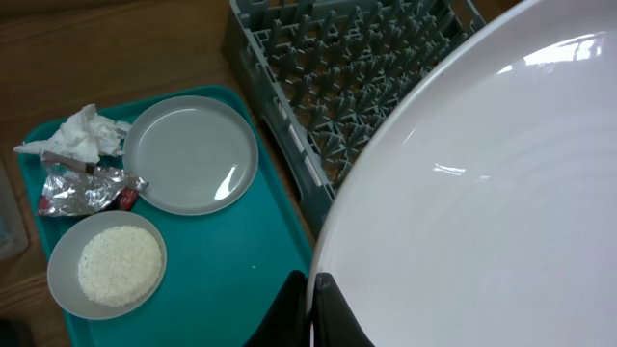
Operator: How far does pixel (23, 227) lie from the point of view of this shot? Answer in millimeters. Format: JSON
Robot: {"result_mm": 380}
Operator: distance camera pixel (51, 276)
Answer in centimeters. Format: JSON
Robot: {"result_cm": 33.8}
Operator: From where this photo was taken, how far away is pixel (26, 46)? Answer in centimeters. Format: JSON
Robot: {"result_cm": 45.7}
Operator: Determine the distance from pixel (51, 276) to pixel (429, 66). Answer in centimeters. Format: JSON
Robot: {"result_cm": 71.5}
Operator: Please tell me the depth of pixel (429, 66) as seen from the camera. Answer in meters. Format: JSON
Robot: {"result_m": 0.665}
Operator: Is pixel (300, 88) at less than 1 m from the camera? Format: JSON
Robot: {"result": true}
